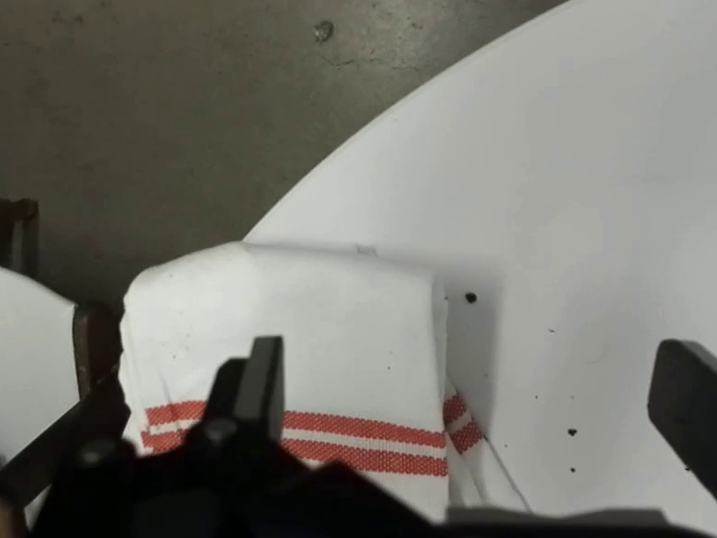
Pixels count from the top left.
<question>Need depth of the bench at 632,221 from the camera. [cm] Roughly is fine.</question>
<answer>The depth is 28 cm.</answer>
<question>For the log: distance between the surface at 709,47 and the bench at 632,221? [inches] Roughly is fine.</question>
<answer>I get 3 in.</answer>
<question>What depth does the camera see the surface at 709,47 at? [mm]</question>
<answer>Its depth is about 255 mm.</answer>
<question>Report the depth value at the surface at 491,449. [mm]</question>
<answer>I'd say 317 mm.</answer>
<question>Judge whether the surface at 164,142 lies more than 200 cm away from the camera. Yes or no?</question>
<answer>no</answer>
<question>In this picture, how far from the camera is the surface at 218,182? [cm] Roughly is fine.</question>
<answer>Approximately 117 cm.</answer>
